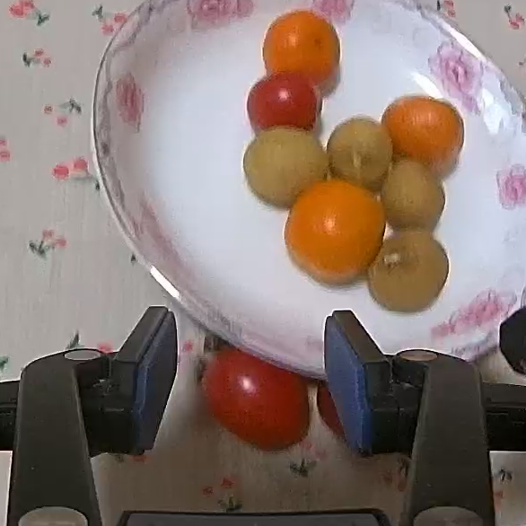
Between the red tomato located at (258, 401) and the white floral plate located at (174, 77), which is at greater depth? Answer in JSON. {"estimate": "white floral plate"}
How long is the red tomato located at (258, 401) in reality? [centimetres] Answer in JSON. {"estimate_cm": 3.5}
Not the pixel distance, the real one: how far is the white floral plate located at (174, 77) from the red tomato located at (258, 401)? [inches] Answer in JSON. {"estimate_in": 5.1}
